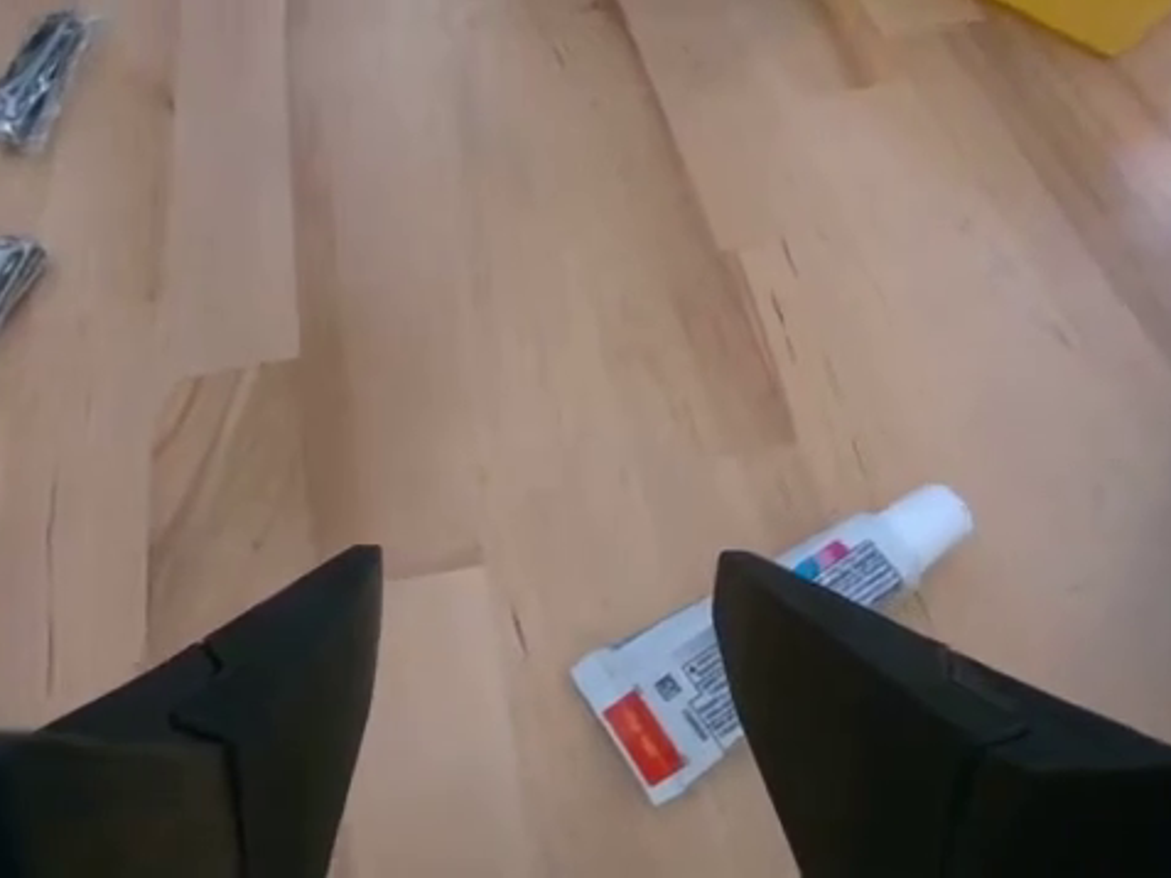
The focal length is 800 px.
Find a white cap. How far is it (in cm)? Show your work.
Position in the image: (929, 521)
Endpoints: (910, 493), (948, 550)
Span in pixels = sqrt((948 - 910)^2 + (550 - 493)^2) = 69 px
Actual span ≈ 1.6 cm
Depth = focal length * actual span / span in pixels = 800 * 1.6 / 69 = 18.6 cm
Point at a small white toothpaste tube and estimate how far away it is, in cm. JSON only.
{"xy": [651, 680], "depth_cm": 18.7}
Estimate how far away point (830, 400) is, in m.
0.230
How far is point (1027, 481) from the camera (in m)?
0.213
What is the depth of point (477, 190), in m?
0.280
